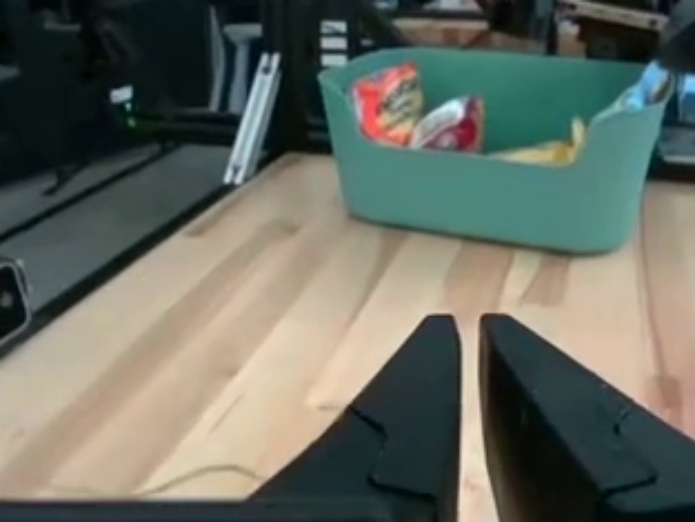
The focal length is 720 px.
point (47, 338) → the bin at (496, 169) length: 325 millimetres
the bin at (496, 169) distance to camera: 534 millimetres
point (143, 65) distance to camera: 896 millimetres
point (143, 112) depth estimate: 909 millimetres
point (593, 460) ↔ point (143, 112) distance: 910 millimetres
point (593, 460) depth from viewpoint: 65 millimetres
